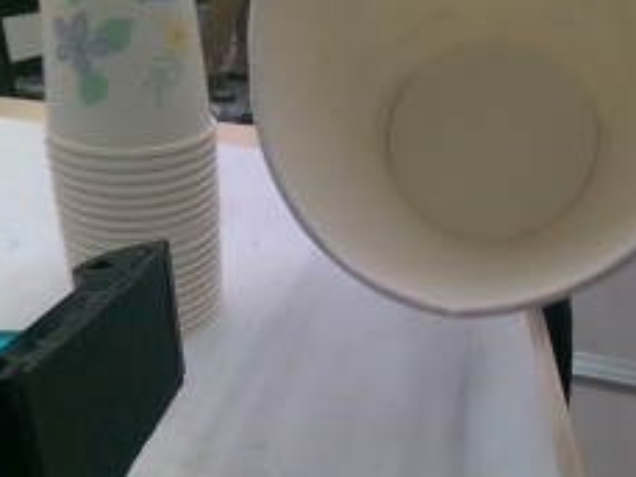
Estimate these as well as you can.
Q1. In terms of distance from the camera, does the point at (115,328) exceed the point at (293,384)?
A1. no

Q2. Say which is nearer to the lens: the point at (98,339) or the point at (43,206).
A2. the point at (98,339)

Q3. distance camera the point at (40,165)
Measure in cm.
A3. 50.8 cm

